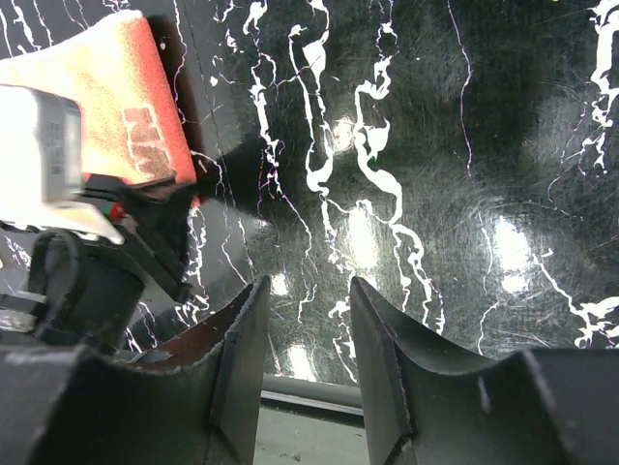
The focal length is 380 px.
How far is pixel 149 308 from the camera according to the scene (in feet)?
1.307

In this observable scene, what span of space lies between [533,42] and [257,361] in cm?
19.4

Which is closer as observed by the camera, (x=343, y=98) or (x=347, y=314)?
(x=343, y=98)

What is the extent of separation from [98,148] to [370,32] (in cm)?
23.7

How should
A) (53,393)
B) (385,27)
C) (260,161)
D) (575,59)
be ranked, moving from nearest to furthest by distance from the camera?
1. (53,393)
2. (575,59)
3. (385,27)
4. (260,161)

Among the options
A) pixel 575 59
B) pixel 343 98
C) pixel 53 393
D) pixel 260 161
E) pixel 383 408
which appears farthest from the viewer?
pixel 260 161

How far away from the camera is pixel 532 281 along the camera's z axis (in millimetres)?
224

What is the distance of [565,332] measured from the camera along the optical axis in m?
0.227

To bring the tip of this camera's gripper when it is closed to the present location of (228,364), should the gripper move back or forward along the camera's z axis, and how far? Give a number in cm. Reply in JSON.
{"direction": "back", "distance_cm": 7.2}

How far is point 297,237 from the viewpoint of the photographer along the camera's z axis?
0.285 meters

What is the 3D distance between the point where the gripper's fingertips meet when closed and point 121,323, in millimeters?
116

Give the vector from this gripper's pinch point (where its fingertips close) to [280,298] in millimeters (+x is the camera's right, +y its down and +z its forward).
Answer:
(-26, 32, 166)

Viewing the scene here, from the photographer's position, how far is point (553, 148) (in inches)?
7.69

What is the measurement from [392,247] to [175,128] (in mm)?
183

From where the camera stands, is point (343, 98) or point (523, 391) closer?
point (523, 391)

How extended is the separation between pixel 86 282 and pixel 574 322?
10.71 inches

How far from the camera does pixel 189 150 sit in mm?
296

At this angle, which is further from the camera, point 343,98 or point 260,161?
point 260,161

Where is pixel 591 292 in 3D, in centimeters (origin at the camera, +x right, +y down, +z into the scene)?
(15.8, 3.1, 21.3)

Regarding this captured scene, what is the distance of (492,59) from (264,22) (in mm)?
137

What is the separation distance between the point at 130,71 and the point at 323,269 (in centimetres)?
20.4

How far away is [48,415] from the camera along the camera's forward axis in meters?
0.031

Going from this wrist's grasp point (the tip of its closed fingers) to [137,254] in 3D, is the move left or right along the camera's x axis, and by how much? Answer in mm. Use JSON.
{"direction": "left", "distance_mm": 89}

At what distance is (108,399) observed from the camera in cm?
3.9

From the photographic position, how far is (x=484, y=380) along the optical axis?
0.041 metres

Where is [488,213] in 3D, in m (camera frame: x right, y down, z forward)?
(0.103, -0.013, 0.221)

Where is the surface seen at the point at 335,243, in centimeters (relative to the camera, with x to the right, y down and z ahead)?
(1.6, 0.5, 27.3)
